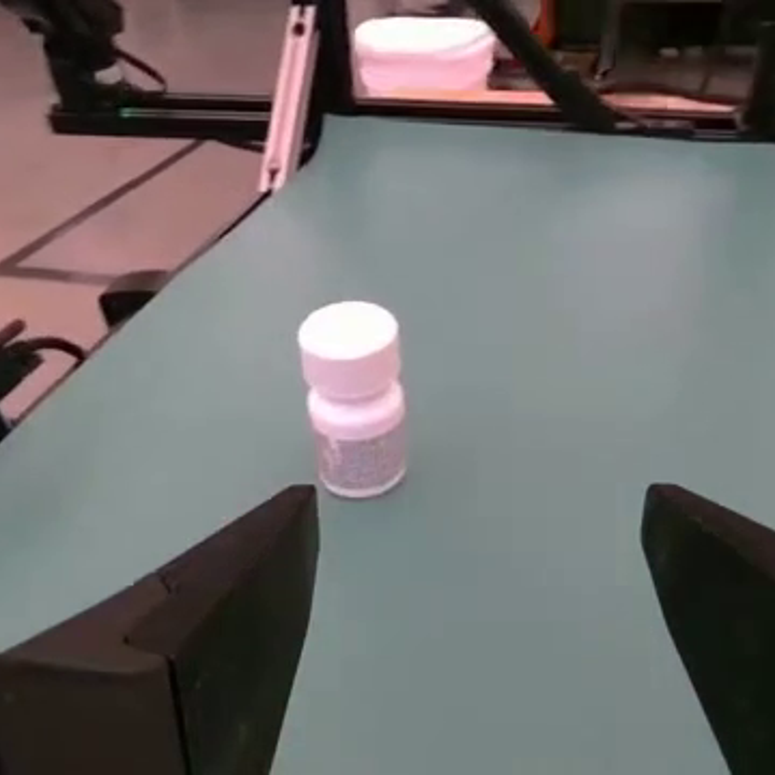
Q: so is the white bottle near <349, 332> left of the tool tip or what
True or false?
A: True
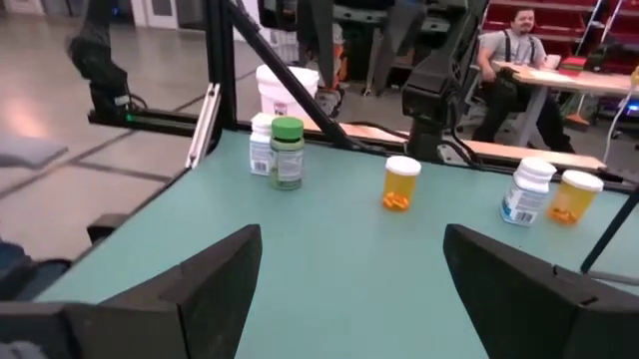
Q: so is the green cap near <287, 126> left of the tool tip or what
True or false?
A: True
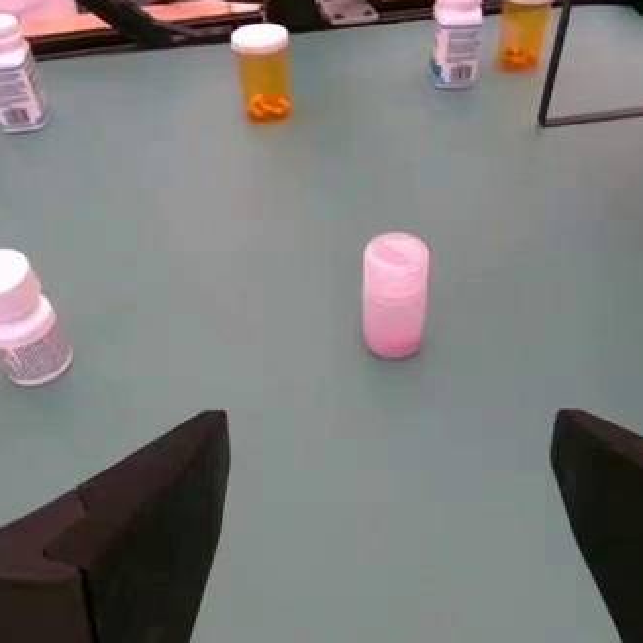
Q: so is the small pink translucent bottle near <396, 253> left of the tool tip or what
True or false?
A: False
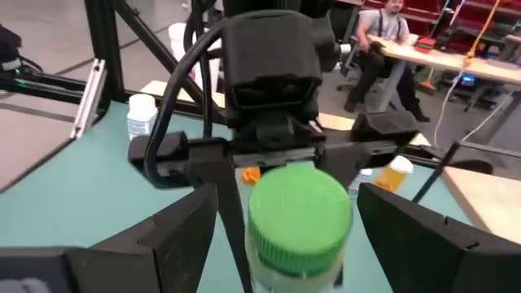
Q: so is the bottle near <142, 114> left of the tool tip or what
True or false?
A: True
